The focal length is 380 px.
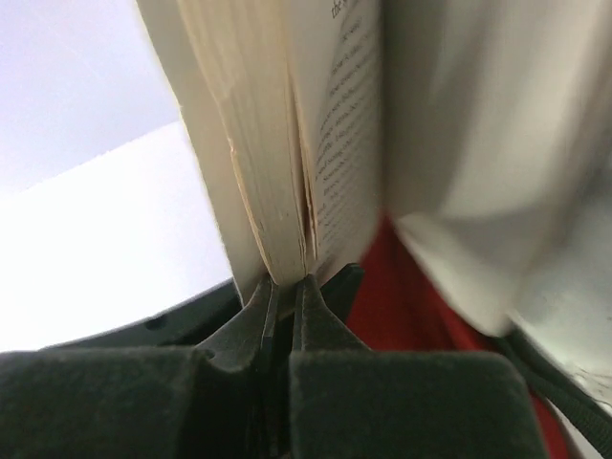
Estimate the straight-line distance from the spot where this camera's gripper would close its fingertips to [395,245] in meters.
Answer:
0.100

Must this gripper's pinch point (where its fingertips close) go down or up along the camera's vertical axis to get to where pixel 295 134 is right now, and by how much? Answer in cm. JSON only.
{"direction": "up", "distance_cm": 4.6}

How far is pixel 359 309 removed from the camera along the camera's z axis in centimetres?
22.2

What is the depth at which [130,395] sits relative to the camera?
0.032m

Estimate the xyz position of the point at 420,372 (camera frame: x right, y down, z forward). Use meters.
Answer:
(0.010, 0.012, 0.033)

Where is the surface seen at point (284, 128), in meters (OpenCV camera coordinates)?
(-0.006, -0.027, 0.097)

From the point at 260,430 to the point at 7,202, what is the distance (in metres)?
1.047

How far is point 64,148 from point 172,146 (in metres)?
0.226

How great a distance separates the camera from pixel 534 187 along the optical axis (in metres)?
0.123

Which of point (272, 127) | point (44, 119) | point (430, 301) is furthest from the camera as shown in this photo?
point (44, 119)

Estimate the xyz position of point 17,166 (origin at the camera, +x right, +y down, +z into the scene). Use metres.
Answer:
(-0.595, -0.134, 0.755)

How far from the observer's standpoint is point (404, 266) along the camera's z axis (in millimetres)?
225

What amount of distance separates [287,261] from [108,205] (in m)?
0.897

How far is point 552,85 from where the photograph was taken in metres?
0.101

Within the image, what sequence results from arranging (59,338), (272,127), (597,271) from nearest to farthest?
1. (272,127)
2. (597,271)
3. (59,338)

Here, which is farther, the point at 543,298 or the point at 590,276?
the point at 543,298

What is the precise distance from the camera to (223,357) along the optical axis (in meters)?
0.072

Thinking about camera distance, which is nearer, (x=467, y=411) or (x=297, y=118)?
(x=467, y=411)

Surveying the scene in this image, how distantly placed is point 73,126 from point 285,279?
780 millimetres

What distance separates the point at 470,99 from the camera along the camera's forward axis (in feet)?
0.415

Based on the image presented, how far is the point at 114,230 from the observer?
2.894ft

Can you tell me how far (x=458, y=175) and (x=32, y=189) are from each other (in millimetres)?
1015

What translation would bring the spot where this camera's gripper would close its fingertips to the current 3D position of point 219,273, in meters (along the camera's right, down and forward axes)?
(-0.206, 0.077, 0.739)

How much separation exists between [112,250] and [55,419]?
0.956 metres

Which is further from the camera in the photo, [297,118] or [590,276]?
[590,276]

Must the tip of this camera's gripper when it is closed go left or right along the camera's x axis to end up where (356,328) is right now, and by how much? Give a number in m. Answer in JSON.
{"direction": "right", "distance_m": 0.033}

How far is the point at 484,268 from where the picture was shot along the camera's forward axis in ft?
0.556
